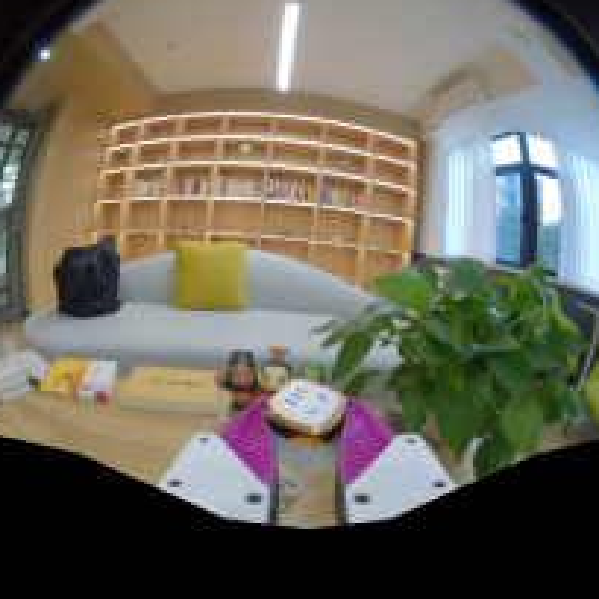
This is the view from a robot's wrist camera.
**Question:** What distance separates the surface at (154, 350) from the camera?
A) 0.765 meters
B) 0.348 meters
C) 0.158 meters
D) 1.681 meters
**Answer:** A

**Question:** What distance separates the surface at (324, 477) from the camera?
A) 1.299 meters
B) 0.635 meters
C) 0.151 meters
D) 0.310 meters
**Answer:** D

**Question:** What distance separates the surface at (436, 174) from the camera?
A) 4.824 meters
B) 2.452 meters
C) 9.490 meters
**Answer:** B

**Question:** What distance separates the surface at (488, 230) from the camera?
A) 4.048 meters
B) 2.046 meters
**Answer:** B

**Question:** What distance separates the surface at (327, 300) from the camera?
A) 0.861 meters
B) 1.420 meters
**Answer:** B

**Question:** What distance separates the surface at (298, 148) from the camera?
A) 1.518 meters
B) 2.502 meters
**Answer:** B

